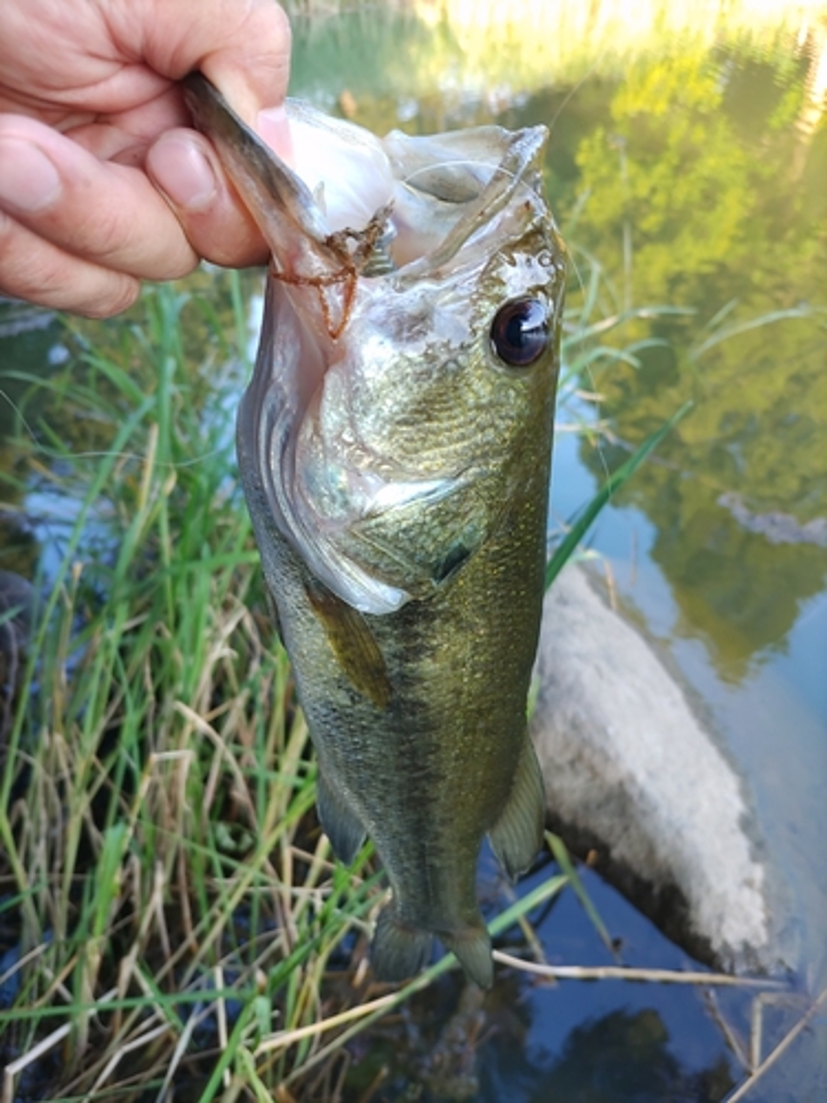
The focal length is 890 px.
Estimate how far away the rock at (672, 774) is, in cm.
47.0
